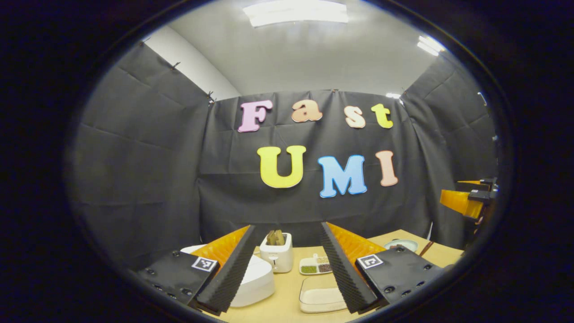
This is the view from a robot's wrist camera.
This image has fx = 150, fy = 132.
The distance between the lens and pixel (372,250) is 8 centimetres.
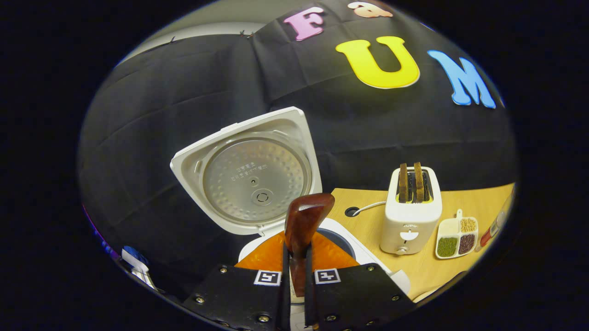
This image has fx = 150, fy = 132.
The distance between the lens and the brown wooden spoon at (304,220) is 9 centimetres.
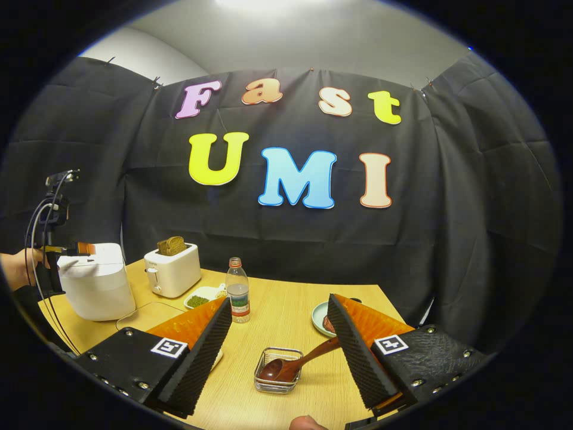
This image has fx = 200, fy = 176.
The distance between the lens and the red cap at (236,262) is 45 centimetres.
